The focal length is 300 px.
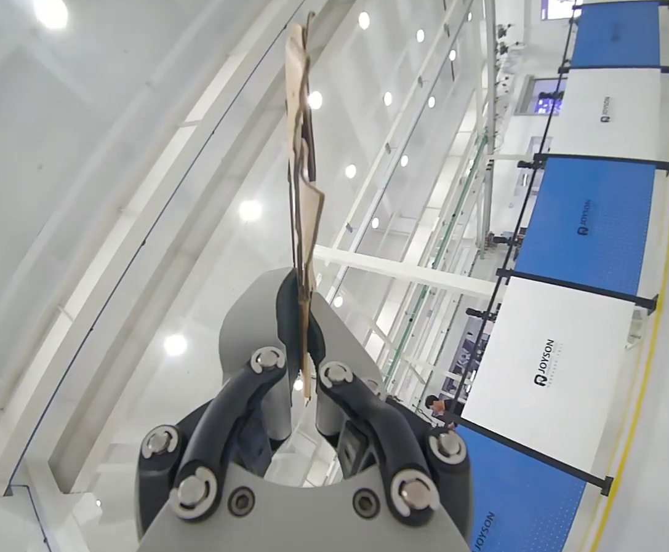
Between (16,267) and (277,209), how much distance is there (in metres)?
5.665

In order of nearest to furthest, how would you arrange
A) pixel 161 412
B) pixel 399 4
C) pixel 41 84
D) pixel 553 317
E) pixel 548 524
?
1. pixel 548 524
2. pixel 553 317
3. pixel 41 84
4. pixel 161 412
5. pixel 399 4

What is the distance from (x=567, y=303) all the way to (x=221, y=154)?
668.1cm

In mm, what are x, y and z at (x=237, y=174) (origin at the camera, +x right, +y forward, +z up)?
(-2133, 6458, 2252)

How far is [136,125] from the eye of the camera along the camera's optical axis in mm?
6036

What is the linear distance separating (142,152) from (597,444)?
8.292m

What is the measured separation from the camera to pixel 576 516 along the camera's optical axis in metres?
1.812

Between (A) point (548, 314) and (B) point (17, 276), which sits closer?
(A) point (548, 314)

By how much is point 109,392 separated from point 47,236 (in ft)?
11.233

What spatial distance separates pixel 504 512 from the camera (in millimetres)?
1986

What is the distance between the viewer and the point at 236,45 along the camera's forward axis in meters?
6.324

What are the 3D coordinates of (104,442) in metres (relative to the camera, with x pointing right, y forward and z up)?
(-4.451, 4.888, -3.211)

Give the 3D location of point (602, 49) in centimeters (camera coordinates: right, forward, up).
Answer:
(306.6, 342.8, 258.7)

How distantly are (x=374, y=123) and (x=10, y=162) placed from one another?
884.4 cm

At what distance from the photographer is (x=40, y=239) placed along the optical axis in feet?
16.878

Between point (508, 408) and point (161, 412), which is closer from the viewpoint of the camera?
point (508, 408)

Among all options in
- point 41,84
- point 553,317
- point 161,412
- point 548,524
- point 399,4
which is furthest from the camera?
point 399,4

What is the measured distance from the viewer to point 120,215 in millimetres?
5285

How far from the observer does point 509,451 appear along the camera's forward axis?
2.154m

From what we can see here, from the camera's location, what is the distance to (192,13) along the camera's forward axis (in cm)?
634.9

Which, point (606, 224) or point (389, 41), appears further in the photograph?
point (389, 41)

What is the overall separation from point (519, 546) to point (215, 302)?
647.0 centimetres

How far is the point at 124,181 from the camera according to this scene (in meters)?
5.551
